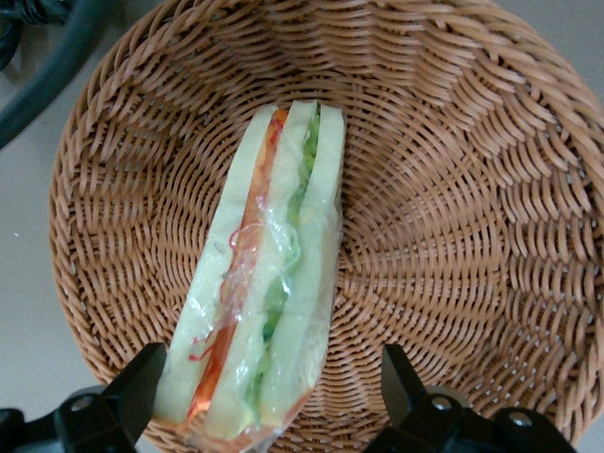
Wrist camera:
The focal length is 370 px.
Question: Which one is deeper in the image, the sandwich at pixel (269, 274) or the round reddish-brown wicker basket at pixel (472, 188)?
Answer: the round reddish-brown wicker basket

Question: what is distance of pixel (425, 62) to the camera
Answer: 16.3 cm

Question: what is distance of pixel (139, 425) to the camera
Answer: 12.3 cm

Question: I'm wondering how far the round reddish-brown wicker basket at pixel (472, 188) is from the sandwich at pixel (269, 274).
Answer: 12.1 cm

Question: how far away is pixel (243, 331) from the camera in this shot
Answer: 12.6 cm

